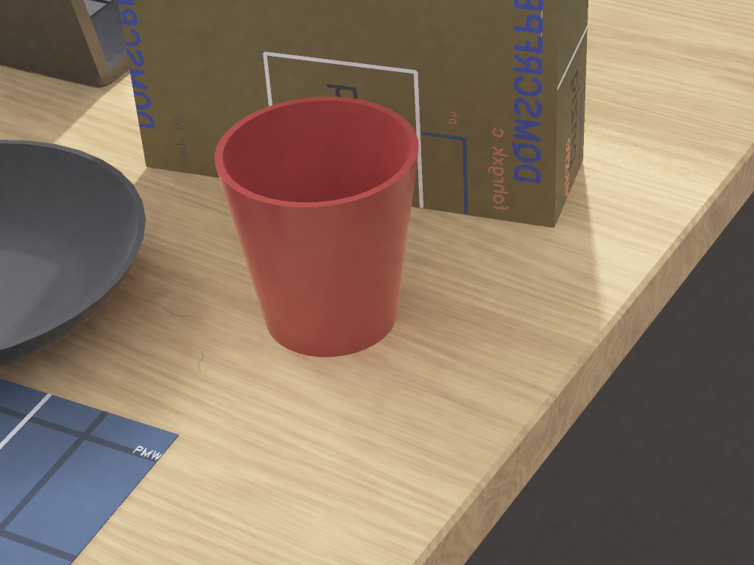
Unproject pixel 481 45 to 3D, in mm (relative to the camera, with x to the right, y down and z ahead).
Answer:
(42, -96, 629)

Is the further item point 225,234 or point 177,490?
point 225,234

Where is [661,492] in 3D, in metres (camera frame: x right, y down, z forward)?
(0.229, 0.169, 1.254)

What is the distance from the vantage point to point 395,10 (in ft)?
2.08

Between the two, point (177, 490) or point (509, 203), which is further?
point (509, 203)

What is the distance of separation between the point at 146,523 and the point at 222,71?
223 millimetres

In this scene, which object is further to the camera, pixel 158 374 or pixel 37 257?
pixel 37 257

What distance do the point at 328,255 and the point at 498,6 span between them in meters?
0.13

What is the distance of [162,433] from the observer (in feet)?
1.91

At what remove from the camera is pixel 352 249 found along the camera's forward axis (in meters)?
0.57

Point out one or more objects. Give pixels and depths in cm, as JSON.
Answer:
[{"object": "cup", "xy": [327, 246], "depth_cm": 56.9}]

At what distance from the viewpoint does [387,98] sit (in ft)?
2.17

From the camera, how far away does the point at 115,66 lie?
2.589ft

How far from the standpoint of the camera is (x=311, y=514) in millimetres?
544

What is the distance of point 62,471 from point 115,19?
330mm

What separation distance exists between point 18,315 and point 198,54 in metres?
0.14

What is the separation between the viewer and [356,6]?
638 mm

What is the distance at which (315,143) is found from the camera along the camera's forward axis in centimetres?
62.2
